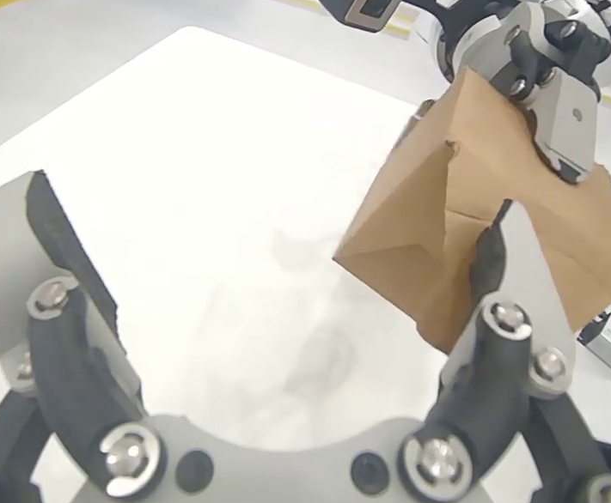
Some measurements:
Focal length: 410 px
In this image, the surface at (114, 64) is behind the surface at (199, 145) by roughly one hundred sixteen centimetres.
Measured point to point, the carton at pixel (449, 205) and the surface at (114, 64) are one hundred ninety centimetres apart.
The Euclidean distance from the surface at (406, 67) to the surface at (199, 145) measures two hundred twenty-two centimetres.
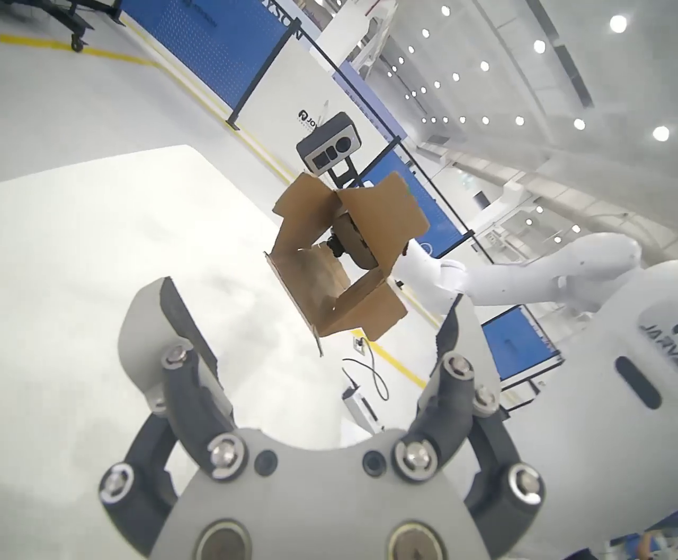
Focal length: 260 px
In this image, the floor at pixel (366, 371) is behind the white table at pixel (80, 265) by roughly one hundred forty-eight centimetres.
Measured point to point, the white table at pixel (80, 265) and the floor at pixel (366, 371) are one hundred seventy-two centimetres apart.
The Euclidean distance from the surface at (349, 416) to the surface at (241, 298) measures one hundred nineteen centimetres.
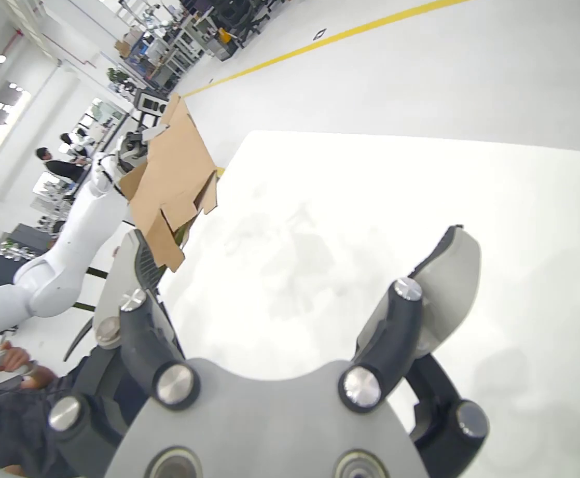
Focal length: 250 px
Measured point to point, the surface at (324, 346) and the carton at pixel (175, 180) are thirty-one centimetres apart.
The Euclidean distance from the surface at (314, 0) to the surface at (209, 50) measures one hundred fifty-four centimetres.
